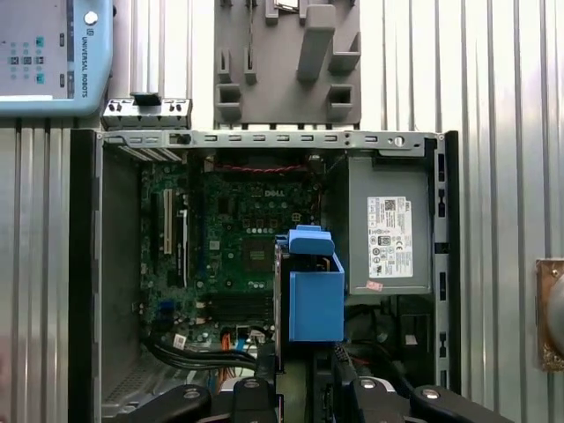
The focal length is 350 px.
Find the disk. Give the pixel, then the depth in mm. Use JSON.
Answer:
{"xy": [316, 295], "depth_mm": 130}

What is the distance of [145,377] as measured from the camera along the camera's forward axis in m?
0.401

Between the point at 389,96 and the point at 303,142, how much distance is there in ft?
0.813

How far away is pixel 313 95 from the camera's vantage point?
0.490 meters

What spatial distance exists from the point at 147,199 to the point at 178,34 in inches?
9.42

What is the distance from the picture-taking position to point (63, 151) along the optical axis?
48.5 centimetres

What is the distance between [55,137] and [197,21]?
25.9 cm

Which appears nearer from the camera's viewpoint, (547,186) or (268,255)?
(268,255)

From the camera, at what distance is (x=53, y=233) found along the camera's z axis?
48.1cm

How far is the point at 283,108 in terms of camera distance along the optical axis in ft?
1.602

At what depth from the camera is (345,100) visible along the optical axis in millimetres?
469

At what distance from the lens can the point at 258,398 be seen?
0.329 feet

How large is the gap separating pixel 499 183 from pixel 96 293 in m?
0.530

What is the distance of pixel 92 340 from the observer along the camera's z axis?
1.029 feet

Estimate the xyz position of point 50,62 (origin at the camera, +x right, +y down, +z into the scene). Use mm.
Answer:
(-308, -204, 459)

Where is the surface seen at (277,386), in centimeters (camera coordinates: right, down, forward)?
(-0.2, 6.6, 13.5)

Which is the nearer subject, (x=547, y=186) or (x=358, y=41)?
(x=358, y=41)

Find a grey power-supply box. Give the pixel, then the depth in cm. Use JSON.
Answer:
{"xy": [388, 233], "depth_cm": 33.4}
